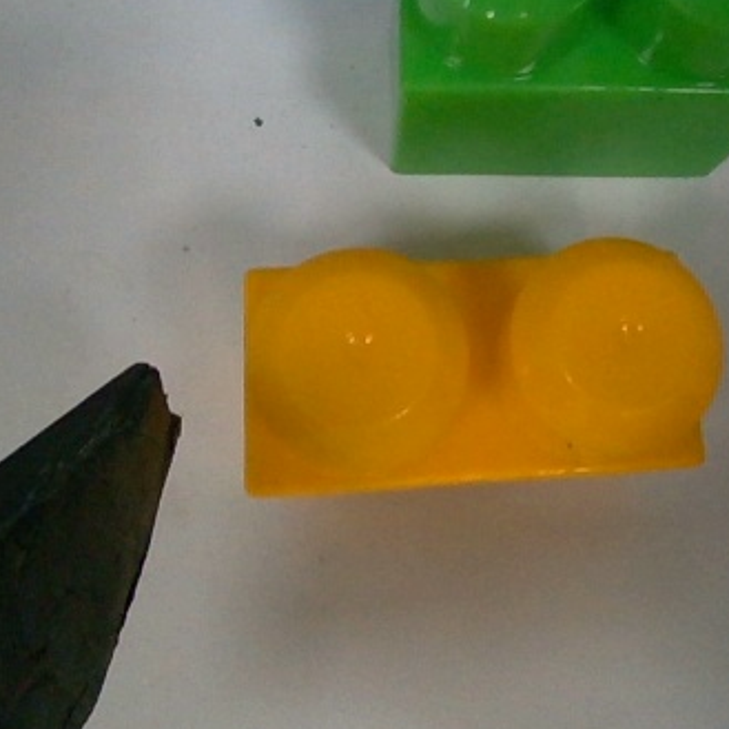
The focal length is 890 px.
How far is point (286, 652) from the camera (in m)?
0.14
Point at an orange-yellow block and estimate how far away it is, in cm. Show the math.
Pixel: (402, 373)
Endpoints: (247, 374), (721, 356)
Size in the image = √((721 − 247)² + (374 − 356)²) = 474 px
Real size ≈ 5.5 cm
Distance = focal length × real size ÷ size in the image = 890 × 5.5 ÷ 474 = 10.3 cm
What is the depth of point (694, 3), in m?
0.12
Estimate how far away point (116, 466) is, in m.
0.09
